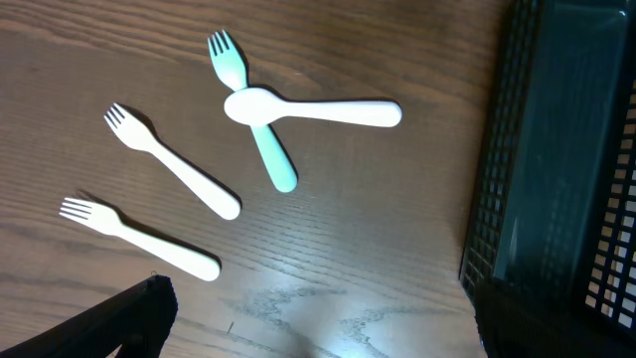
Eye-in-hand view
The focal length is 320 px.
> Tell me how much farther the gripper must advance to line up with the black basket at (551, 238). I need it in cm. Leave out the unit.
16.3
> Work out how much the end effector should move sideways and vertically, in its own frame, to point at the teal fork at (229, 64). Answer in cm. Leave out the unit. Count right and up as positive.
-8.3, 3.8
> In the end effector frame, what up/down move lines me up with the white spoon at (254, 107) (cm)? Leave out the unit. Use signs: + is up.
0.2
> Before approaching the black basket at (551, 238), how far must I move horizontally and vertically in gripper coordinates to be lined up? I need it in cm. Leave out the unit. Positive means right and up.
20.6, -10.0
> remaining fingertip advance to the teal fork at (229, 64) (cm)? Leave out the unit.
23.4
